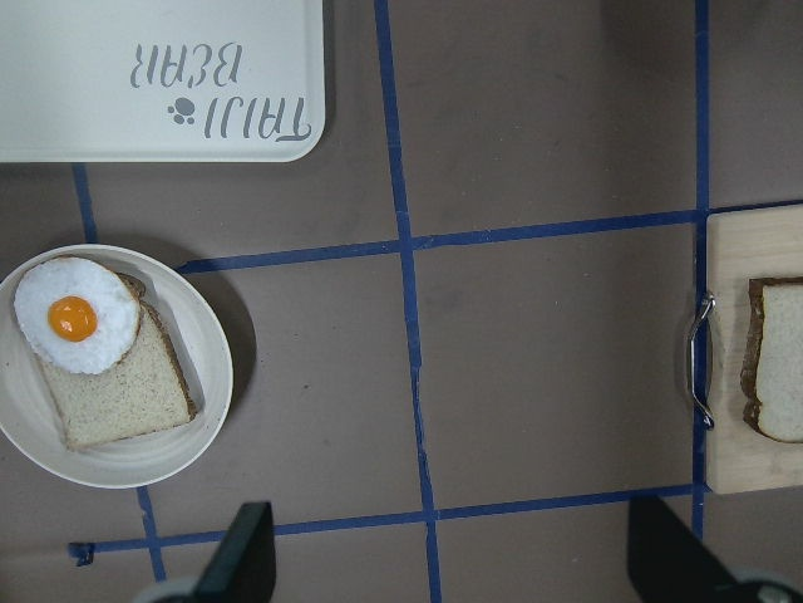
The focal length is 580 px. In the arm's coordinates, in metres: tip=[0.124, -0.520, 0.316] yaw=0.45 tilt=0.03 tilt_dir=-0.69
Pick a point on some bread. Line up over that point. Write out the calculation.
Bread: at (773, 354)
Spot straight below the gripper: (414, 318)
Offset right in the picture ≈ 0.280 m
Offset up in the picture ≈ -0.033 m
Picture right, in the arm's axes = (cos(yaw), sin(yaw)) = (cos(0.45), sin(0.45)) = (0.900, 0.435)
Picture up, in the arm's axes = (-sin(yaw), cos(yaw)) = (-0.435, 0.900)
Move = offset right × picture right + offset up × picture up = 0.280 × (0.900, 0.435) + (-0.033) × (-0.435, 0.900) = (0.266, 0.092) m
Target = tip + move = (0.124, -0.520) + (0.266, 0.092) = (0.390, -0.428) m
Length of the move = √(0.266² + 0.092²) = 0.281 m
Lined up before moving (within 0.02 m)? 0.281 ≥ 0.02, so no
